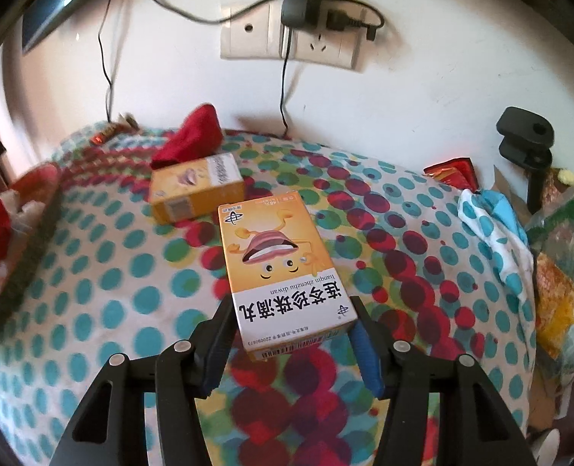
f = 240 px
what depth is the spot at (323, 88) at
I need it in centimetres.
25.0 cm.
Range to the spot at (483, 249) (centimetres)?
19.8 cm.
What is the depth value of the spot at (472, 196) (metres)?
0.217 m.
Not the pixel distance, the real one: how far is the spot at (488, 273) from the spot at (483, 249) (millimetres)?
36 mm.
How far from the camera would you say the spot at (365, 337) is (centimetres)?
8.2 cm.
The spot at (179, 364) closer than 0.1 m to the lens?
Yes.
